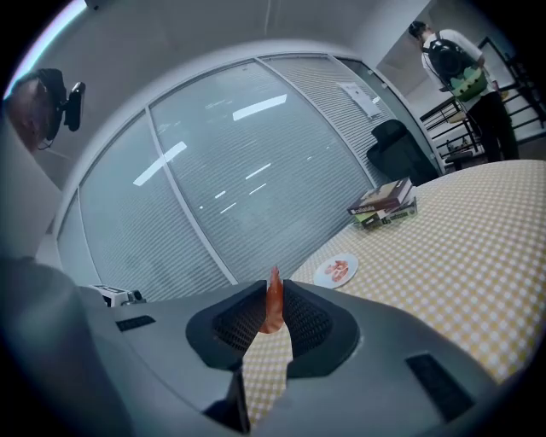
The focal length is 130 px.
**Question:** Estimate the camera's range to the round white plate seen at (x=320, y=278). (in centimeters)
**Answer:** 37.9cm

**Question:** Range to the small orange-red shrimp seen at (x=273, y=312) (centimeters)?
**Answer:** 10.1cm

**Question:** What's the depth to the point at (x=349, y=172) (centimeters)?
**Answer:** 77.3cm

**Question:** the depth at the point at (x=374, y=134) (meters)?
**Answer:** 0.685m

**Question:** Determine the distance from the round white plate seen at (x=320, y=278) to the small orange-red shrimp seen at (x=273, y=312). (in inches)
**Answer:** 13.2in

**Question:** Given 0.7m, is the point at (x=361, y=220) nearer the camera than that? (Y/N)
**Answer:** Y

